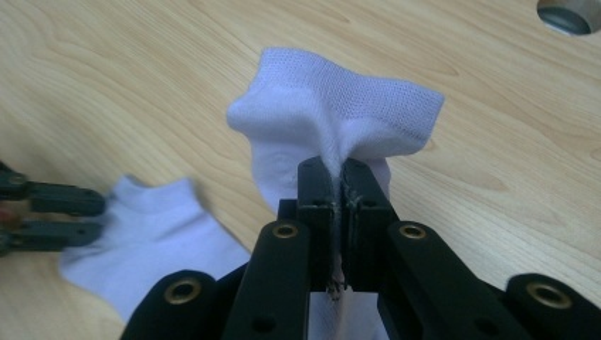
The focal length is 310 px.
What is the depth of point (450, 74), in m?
0.232
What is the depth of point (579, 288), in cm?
17.4
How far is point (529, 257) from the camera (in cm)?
18.2
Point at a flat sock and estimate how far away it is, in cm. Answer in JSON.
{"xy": [163, 218], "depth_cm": 20.1}
